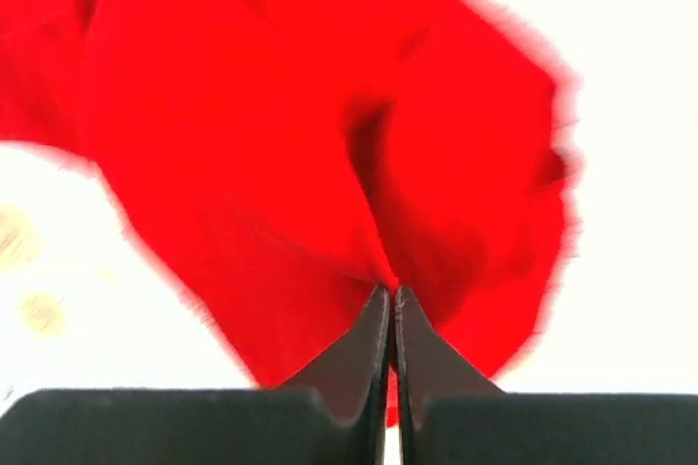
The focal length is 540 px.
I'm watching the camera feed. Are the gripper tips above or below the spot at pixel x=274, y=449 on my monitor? above
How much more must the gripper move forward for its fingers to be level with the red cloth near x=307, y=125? about 8.8 cm
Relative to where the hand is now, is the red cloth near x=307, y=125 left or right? left
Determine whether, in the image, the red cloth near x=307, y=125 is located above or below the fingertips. above
